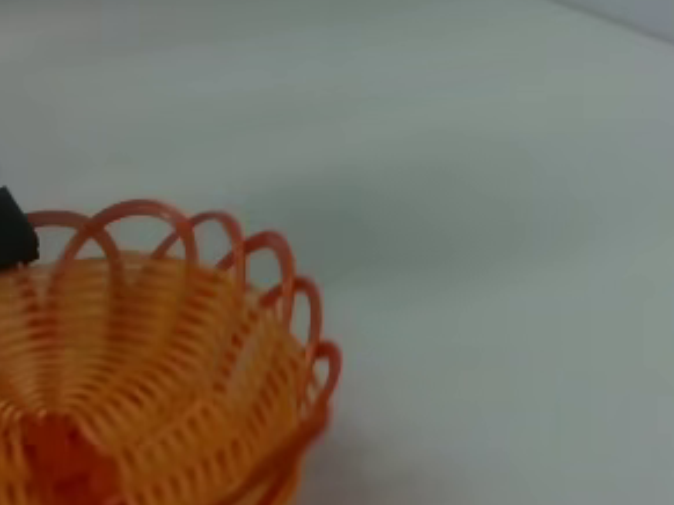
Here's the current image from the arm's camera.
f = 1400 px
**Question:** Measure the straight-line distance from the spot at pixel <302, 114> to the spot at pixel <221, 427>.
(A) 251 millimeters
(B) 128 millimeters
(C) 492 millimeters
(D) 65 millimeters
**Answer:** (A)

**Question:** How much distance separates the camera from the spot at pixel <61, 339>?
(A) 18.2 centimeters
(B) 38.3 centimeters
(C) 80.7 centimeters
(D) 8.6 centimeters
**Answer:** (B)

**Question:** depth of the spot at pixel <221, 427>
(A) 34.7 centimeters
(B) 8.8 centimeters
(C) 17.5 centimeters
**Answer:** (A)

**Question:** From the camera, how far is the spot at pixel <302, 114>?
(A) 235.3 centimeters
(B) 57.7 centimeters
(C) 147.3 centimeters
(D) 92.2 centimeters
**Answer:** (B)

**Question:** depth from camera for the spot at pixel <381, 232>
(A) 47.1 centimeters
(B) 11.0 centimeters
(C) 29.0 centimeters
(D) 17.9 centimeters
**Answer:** (A)

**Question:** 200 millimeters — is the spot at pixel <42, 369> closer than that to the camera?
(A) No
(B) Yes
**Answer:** (A)

